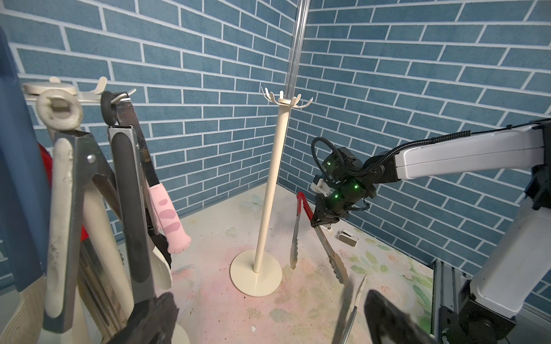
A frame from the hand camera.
Input: The surface at x=106, y=313 is how far from the camera? Say it as you would aloud.
Output: twenty centimetres
Input: Which has more distance from the camera: the surface at x=346, y=240 or the surface at x=280, y=319?
Output: the surface at x=346, y=240
Input: is the surface at x=429, y=75 nearer to camera compared to the surface at x=60, y=275
Output: nope
Input: How far away does the surface at x=244, y=182 sit from the point where this was shot? Say it as you would aloud.
Output: eighty-nine centimetres
Input: Depth of the surface at x=488, y=291 from the viewer? Say it as you would aloud.
Output: thirty-five centimetres
